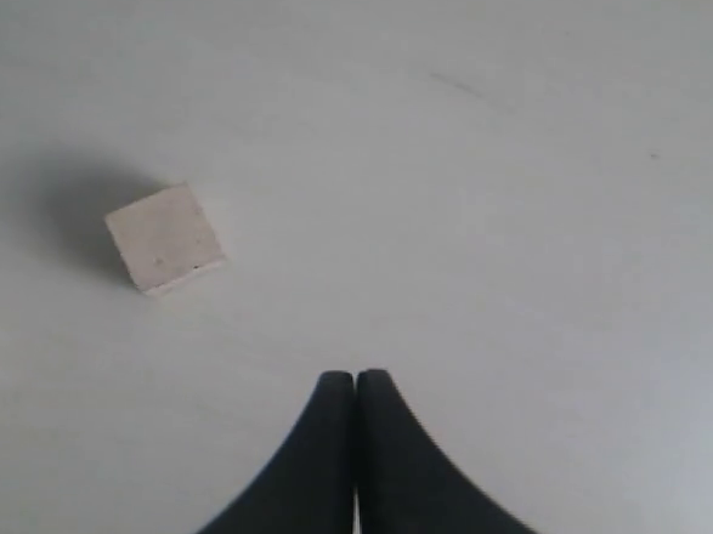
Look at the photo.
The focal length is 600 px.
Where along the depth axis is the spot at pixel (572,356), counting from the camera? That's 13 in.
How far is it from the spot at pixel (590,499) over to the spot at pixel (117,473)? Around 9 in, point to point.
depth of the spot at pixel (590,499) Approximately 12 in.
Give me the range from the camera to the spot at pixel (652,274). The spot at pixel (652,274) sits about 13 in away.
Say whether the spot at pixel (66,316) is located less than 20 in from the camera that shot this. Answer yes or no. Yes.
